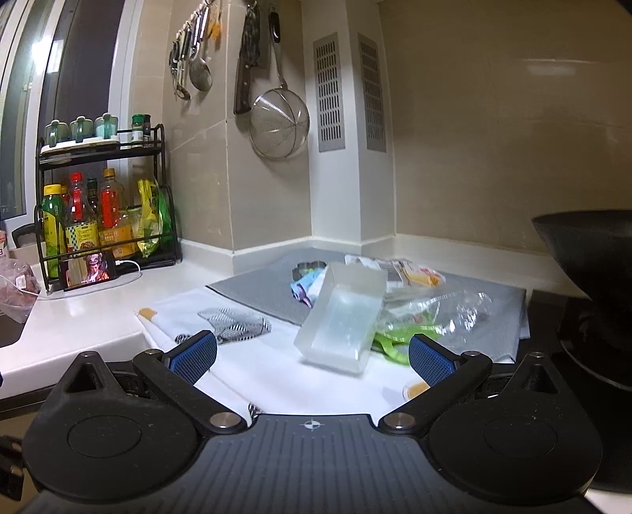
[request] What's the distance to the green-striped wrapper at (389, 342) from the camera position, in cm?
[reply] 31.2 centimeters or so.
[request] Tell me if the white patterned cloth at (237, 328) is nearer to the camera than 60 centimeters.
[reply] Yes
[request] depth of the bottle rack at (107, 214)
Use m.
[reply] About 0.637 meters from the camera.
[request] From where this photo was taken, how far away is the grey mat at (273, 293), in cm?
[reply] Maybe 49.7 centimeters.
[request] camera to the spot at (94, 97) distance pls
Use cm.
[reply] Somewhere near 70.1 centimeters.
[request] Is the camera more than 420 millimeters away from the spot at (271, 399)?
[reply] No
